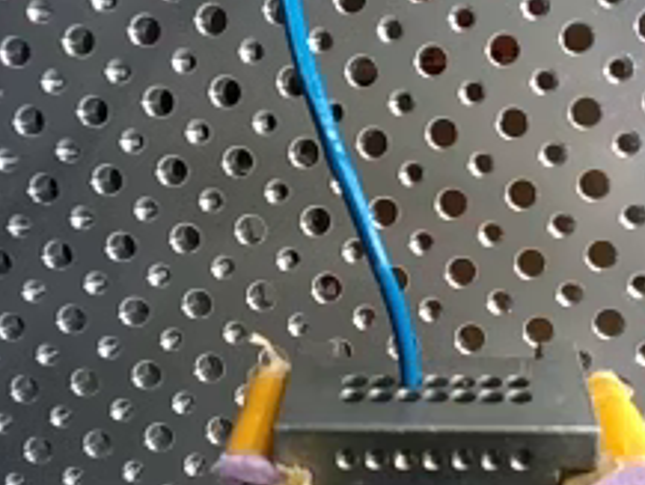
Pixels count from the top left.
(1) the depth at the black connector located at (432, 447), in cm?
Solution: The depth is 10.7cm.
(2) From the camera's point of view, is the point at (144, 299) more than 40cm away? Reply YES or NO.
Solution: NO.
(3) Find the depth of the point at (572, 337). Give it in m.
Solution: Approximately 0.244m.
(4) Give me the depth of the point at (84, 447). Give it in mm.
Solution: Estimated at 287mm.
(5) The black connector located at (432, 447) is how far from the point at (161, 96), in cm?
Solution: Roughly 18.8cm.
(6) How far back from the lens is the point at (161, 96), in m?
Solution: Close to 0.271m.
